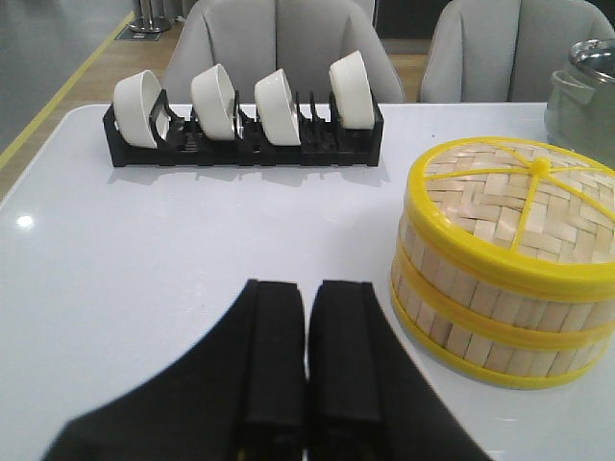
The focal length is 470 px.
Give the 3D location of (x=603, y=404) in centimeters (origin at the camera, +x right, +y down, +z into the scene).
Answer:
(26.3, 17.4, 42.2)

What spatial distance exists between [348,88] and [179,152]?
26.8 cm

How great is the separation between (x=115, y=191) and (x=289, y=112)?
0.267m

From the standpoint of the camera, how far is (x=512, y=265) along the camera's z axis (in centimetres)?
35.6

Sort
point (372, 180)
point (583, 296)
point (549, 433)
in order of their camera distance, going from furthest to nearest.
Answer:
point (372, 180) > point (549, 433) > point (583, 296)

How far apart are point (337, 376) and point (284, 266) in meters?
0.473

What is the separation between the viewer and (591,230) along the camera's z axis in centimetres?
38.5

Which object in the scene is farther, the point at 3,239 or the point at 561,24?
the point at 561,24

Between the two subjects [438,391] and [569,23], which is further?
[569,23]

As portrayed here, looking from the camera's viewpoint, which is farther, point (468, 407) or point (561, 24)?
point (561, 24)

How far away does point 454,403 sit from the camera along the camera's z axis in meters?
0.419

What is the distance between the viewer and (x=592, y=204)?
0.408m

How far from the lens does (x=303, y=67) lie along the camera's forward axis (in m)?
1.009

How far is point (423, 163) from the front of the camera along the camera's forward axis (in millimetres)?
469

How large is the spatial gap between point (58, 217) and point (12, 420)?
28.4 cm

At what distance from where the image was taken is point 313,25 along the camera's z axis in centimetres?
98.0

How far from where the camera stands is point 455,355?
1.439 ft

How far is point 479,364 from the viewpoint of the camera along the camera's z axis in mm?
429

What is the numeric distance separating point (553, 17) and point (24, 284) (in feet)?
3.660

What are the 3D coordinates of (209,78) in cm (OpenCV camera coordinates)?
(-14.4, -19.2, 69.2)

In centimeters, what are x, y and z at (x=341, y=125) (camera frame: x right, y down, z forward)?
(5.2, -13.1, 73.4)

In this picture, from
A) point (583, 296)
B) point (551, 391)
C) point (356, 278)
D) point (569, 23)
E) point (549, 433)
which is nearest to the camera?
point (583, 296)
